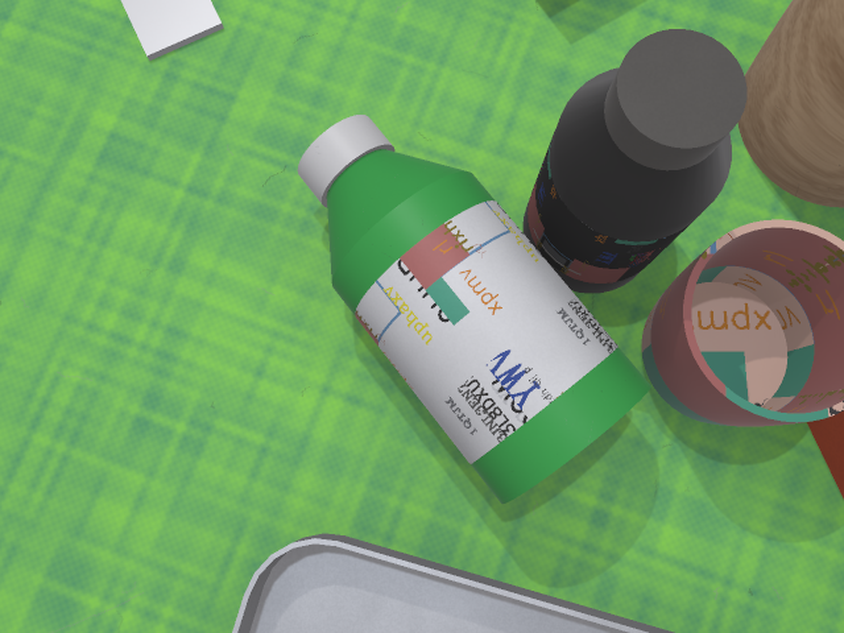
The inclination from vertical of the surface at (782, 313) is 8 degrees.
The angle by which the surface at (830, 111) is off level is 88 degrees.
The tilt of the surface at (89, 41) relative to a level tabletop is 0 degrees.
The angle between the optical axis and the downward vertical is 12 degrees.
